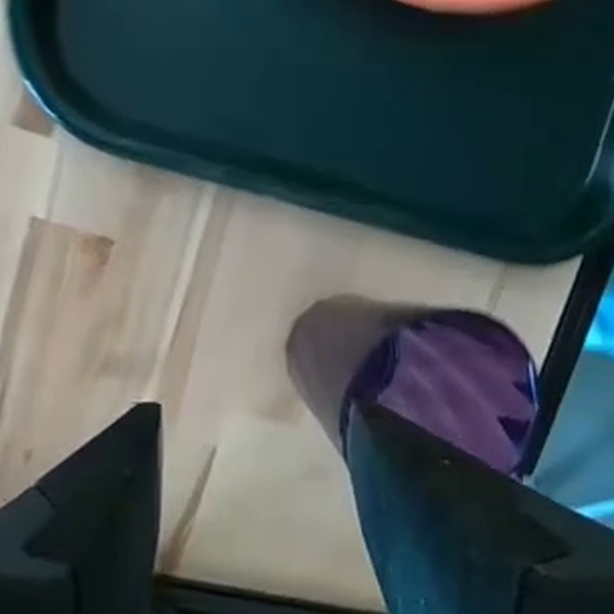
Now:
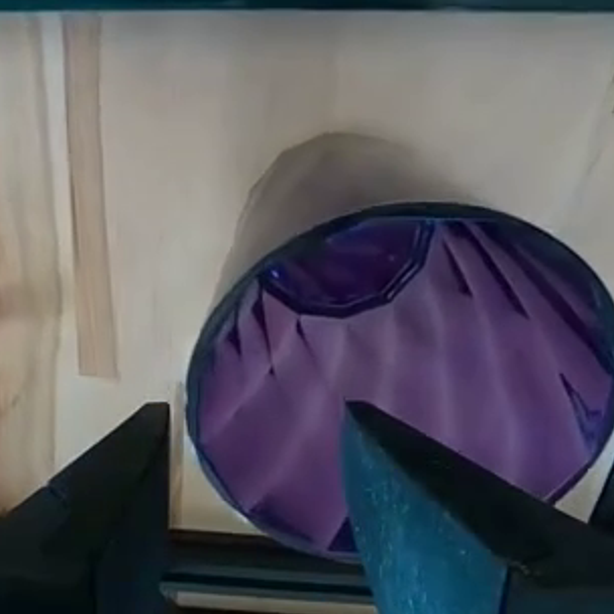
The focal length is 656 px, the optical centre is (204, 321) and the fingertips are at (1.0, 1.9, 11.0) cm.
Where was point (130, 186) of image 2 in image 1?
[224, 301]
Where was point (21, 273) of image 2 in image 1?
[130, 345]
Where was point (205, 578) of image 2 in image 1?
out of view
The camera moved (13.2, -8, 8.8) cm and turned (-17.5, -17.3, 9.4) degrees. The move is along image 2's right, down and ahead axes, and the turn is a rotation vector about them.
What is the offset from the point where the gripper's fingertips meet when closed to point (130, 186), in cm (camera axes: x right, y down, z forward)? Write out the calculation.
In image 1: (224, 301)
Lens distortion: small
Without the rotation = (224, 301) rotated by (17.5, 17.3, -9.4) degrees = (417, 63)
Shift in x = 417 − 130 = 287 px
Pixels from centre = 417 − 204 = 213 px
Depth = (focal length × move right − pixels from centre × move ahead) / shift = (656 × 13.2 − 213 × 8.8) / 287 = (8659.2 − 1874.4) / 287 = 6784.8 / 287 = 23.6 cm
Right of the camera = (x − centre x) × depth / focal length = (130 − 204) × 23.6 / 656 = -2.7 cm
Down from the camera = (y − centre y) × depth / focal length = (186 − 321) × 23.6 / 656 = -4.9 cm
From the fingertips = (right, down, depth) − fingertips = (-2.7, -4.9, 23.6) − (1.0, 1.9, 11.0) = (-3.7, -6.8, 12.6) cm
Would closing now pinch that exact spot? no
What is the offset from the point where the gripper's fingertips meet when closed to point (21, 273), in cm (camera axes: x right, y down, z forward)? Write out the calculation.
In image 1: (130, 345)
Lens distortion: small
Without the rotation = (130, 345) rotated by (17.5, 17.3, -9.4) degrees = (319, 134)
Shift in x = 319 − 21 = 298 px
Pixels from centre = 319 − 204 = 115 px
Depth = (focal length × move right − pixels from centre × move ahead) / shift = (656 × 13.2 − 115 × 8.8) / 298 = (8659.2 − 1012) / 298 = 7647.2 / 298 = 25.7 cm
Right of the camera = (x − centre x) × depth / focal length = (21 − 204) × 25.7 / 656 = -7.2 cm
Down from the camera = (y − centre y) × depth / focal length = (273 − 321) × 25.7 / 656 = -1.9 cm
From the fingertips = (right, down, depth) − fingertips = (-7.2, -1.9, 25.7) − (1.0, 1.9, 11.0) = (-8.2, -3.8, 14.7) cm
Would closing now pinch that exact spot? no
